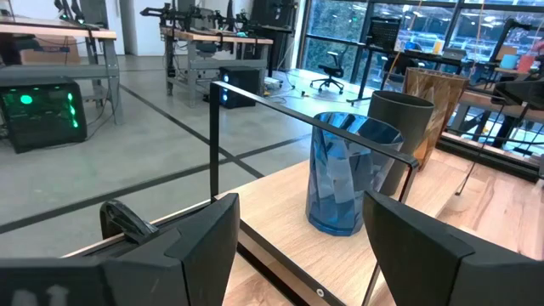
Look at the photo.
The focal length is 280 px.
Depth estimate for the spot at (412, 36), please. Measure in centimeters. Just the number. 394
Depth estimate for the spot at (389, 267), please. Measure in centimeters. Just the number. 9
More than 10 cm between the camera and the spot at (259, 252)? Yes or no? Yes
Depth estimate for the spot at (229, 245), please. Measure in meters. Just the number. 0.09
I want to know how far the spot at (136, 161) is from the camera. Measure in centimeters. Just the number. 213
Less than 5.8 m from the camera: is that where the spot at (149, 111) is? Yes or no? Yes
